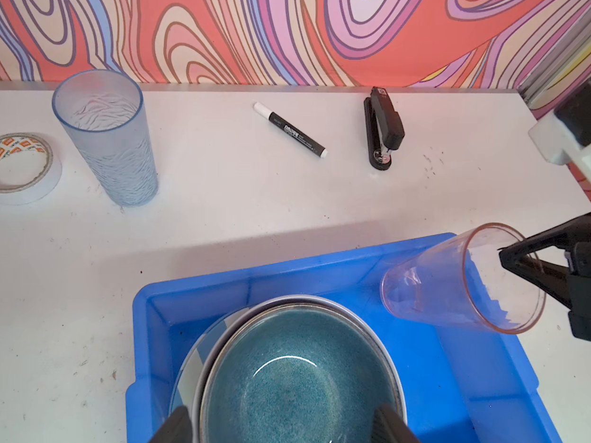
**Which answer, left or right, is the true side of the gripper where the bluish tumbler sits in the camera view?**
left

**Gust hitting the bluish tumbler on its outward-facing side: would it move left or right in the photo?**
right

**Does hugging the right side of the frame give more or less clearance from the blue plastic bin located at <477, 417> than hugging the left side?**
less

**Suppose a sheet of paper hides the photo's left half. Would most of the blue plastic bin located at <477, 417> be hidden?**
no

